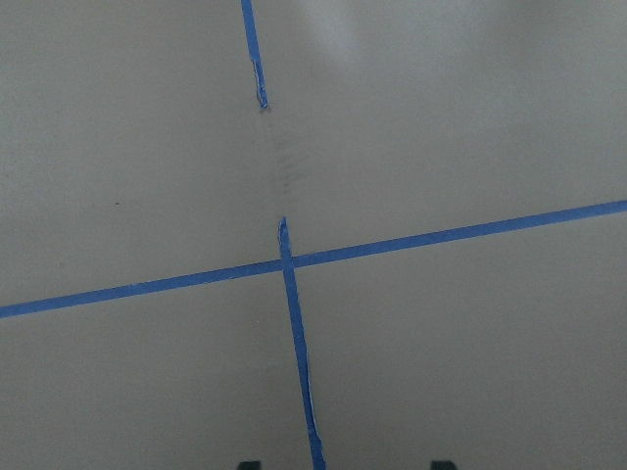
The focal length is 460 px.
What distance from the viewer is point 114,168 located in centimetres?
42.1

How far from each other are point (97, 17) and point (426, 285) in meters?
0.415

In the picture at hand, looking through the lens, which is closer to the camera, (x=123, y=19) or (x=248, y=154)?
(x=248, y=154)

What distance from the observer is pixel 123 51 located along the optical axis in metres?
0.447

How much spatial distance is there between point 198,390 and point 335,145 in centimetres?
24.4

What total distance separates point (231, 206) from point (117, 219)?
104 millimetres

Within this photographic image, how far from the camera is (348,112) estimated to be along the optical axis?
42.5cm

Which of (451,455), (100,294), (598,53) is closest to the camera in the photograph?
(451,455)

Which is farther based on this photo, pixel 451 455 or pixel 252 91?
pixel 252 91

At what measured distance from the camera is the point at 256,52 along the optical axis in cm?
44.1

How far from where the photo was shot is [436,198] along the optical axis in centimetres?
40.5

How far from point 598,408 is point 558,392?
32 millimetres

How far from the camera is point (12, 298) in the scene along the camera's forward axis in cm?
39.9

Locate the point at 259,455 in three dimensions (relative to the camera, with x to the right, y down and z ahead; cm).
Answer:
(-4.4, 17.5, 36.5)

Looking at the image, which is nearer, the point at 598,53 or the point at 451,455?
the point at 451,455

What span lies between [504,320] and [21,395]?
410 millimetres

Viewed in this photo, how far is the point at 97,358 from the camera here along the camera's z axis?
15.16 inches

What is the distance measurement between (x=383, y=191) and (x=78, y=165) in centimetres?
28.2

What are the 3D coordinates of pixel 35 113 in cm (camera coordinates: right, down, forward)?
(-26.7, -12.0, 43.6)

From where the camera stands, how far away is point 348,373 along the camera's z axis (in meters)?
0.376

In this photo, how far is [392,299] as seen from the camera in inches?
15.25

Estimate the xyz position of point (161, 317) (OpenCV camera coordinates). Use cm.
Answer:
(-13.1, 6.9, 39.1)

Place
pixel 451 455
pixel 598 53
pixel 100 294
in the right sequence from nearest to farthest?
pixel 451 455 → pixel 100 294 → pixel 598 53
